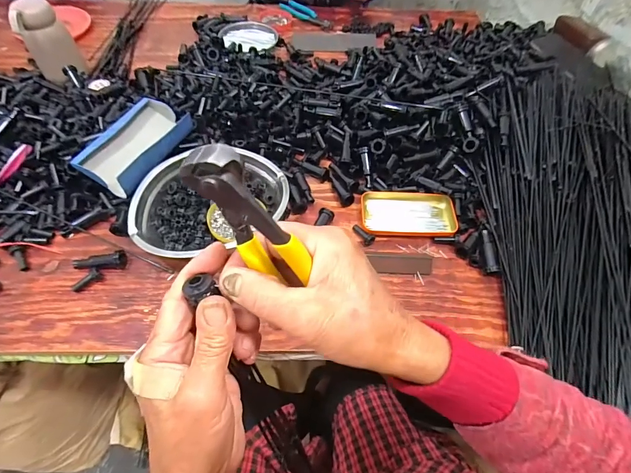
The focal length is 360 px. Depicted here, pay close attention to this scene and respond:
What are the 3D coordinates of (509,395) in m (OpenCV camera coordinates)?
(0.121, 0.099, 0.221)

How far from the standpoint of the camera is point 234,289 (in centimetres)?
21.1

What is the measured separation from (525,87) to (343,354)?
0.686 m

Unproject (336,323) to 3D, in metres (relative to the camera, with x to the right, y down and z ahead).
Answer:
(0.011, 0.047, 0.194)

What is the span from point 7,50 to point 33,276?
698mm

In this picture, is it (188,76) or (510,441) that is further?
(188,76)

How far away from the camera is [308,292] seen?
20.1cm

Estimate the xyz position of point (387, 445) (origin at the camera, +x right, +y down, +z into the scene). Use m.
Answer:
(0.113, 0.328, 0.556)

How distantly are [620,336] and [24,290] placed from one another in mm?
780

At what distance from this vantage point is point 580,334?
0.449 metres

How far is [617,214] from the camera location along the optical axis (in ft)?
1.692

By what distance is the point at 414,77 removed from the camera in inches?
27.06

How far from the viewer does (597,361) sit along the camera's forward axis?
1.431ft

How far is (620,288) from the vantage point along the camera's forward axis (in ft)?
1.548

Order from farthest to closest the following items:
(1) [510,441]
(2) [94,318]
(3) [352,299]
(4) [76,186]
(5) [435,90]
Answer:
(5) [435,90]
(4) [76,186]
(2) [94,318]
(1) [510,441]
(3) [352,299]

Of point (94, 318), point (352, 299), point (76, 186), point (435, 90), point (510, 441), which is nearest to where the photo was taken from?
point (352, 299)

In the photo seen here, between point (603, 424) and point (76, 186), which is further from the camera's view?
point (76, 186)

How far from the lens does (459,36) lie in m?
0.878

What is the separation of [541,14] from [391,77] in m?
0.732

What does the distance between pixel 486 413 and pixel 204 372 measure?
0.175 meters

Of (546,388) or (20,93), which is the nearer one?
(546,388)

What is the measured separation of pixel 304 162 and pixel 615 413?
19.81 inches

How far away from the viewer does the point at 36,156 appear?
1.809 feet
